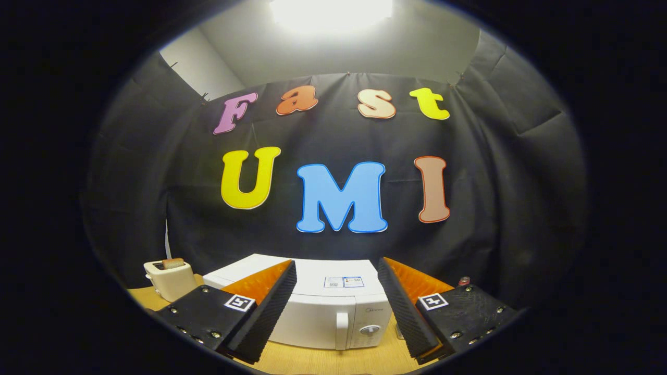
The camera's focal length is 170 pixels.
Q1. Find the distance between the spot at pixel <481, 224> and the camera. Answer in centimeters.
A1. 50.2 cm.

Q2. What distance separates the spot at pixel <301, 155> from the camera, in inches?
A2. 24.9 in.

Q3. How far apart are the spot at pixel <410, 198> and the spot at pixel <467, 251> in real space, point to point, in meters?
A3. 0.367 m.

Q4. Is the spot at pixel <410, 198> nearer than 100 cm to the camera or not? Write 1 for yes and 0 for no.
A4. 1

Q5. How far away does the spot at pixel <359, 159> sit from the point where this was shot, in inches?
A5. 24.0 in.

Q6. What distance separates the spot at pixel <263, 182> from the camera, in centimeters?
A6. 62.1 cm.

